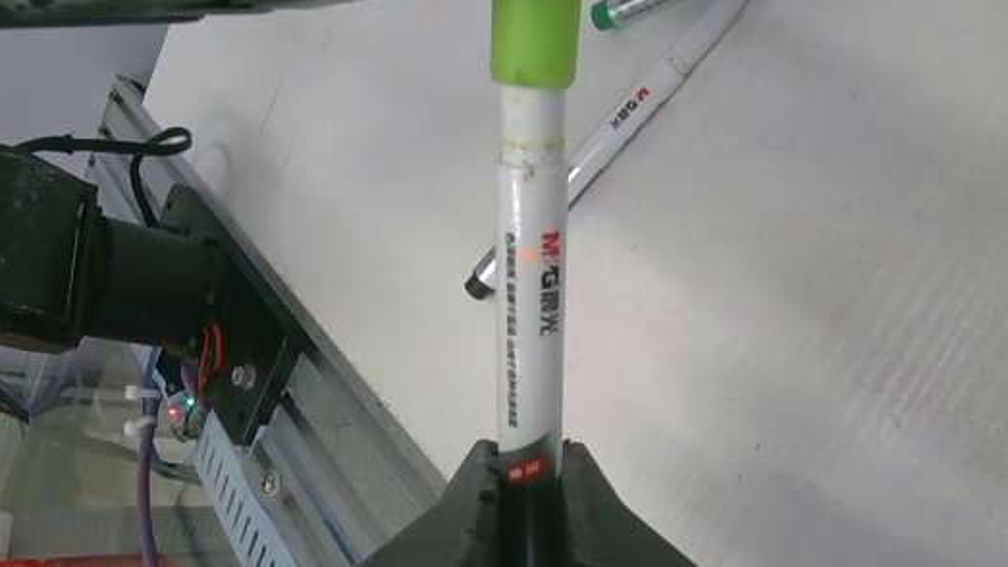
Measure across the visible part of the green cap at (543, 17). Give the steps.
True size: about 1.1 cm
Endpoints: (492, 17), (579, 17)
Apparent size = 579 - 492 = 87 px
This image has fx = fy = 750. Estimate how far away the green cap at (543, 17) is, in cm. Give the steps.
Depth = focal length * true size / apparent size = 750 * 1.1 / 87 = 9.5 cm
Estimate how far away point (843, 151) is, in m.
0.189
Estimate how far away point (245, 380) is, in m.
0.367
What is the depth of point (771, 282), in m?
0.197
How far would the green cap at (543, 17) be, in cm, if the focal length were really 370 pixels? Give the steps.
Depth = focal length * true size / apparent size = 370 * 1.1 / 87 = 4.7 cm
